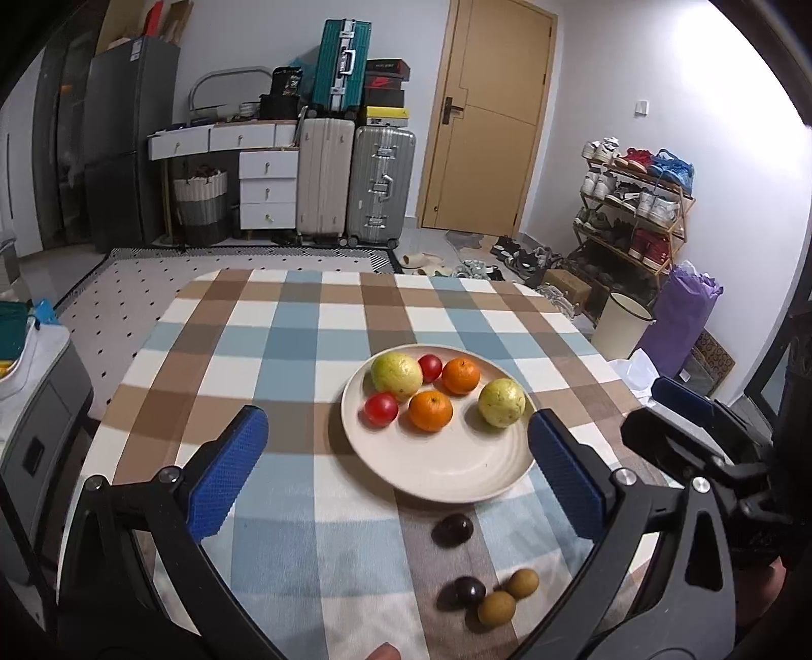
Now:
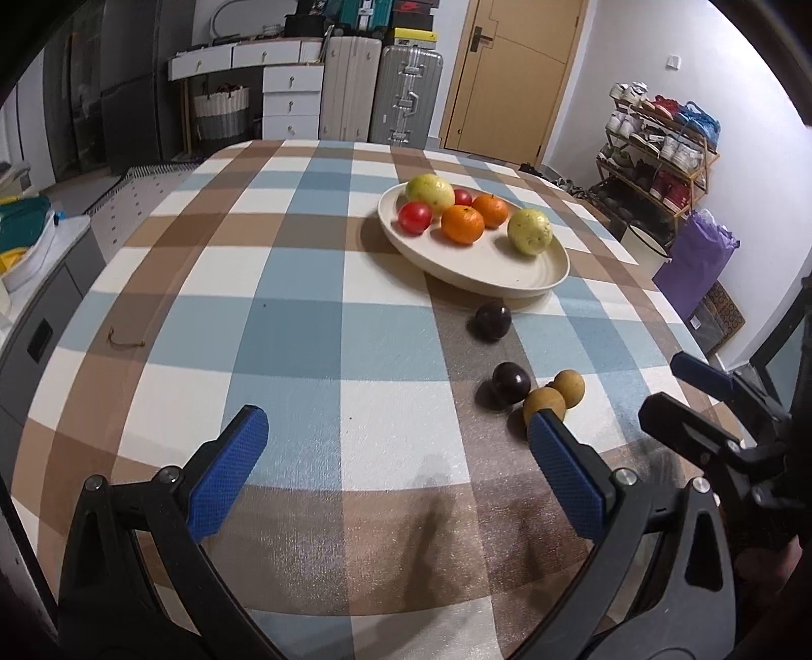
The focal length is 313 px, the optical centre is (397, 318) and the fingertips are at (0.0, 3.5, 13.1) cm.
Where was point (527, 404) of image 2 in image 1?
[481, 610]
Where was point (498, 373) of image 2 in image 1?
[457, 587]
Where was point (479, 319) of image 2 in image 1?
[443, 530]
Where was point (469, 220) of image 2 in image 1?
[437, 411]
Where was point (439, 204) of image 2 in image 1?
[405, 391]
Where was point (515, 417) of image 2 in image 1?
[471, 614]
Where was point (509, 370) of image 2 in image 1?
[466, 585]
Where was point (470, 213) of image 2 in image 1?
[438, 403]
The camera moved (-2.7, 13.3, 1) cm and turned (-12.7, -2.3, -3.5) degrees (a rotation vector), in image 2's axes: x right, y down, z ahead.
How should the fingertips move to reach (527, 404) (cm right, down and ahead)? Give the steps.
Match in image 1: (481, 610)
Lens distortion: too large to triangulate
Estimated depth ≈ 18.7 cm
Right of the camera ≈ 8.6 cm
Down from the camera ≈ 5.7 cm
From the fingertips = (right, down, depth) − fingertips = (8.6, 5.7, 18.7) − (0.0, 3.5, 13.1) = (8.6, 2.2, 5.6) cm
If I closed now, would that point be between the fingertips? no
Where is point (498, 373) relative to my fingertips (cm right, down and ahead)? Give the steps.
Match in image 1: (457, 587)
Lens distortion: too large to triangulate
Estimated depth ≈ 19.9 cm
Right of the camera ≈ 6.7 cm
Down from the camera ≈ 3.7 cm
From the fingertips = (right, down, depth) − fingertips = (6.7, 3.7, 19.9) − (0.0, 3.5, 13.1) = (6.7, 0.2, 6.8) cm
If I closed now, would that point be between the fingertips? no
